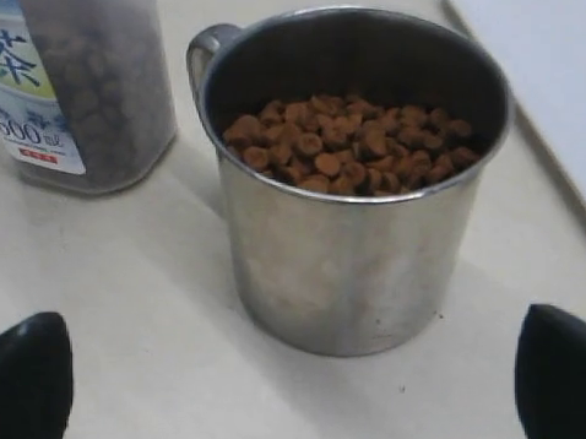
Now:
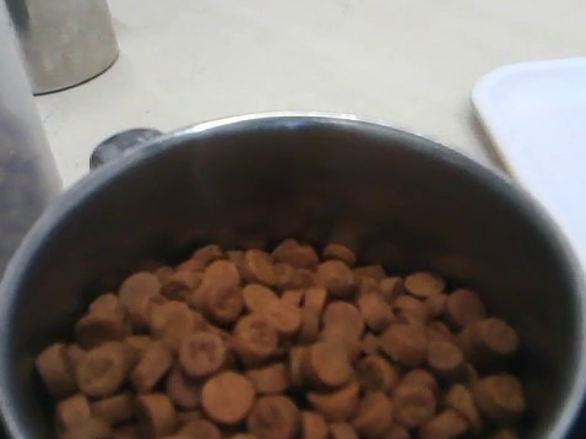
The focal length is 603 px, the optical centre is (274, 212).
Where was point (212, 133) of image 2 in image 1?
[322, 8]
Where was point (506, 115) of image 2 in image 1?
out of view
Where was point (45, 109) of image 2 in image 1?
hidden
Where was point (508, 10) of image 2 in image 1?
out of view
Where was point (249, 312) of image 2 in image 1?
moved
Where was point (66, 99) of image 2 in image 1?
out of view
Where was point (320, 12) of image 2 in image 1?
out of view
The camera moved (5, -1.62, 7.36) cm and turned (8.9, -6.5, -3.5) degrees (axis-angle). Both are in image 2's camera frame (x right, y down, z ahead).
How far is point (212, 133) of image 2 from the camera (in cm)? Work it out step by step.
Match in image 1: (322, 8)
Lens distortion: small
Corrected for the turn = (322, 8) rotated by (-8.9, 6.5, 3.5) degrees = (398, 111)
Shift in x = 398 − 212 = 186 px
Pixels from centre = 398 − 274 = 124 px
Depth = (focal length × move right − pixels from centre × move ahead) / shift = (603 × 5 − 124 × 7.36) / 186 = (3015 − 912.64) / 186 = 2102.36 / 186 = 11.3 cm
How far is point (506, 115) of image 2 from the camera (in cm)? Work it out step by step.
Match in image 1: out of view, so can't triangulate
Estimated depth ≈ 25.3 cm
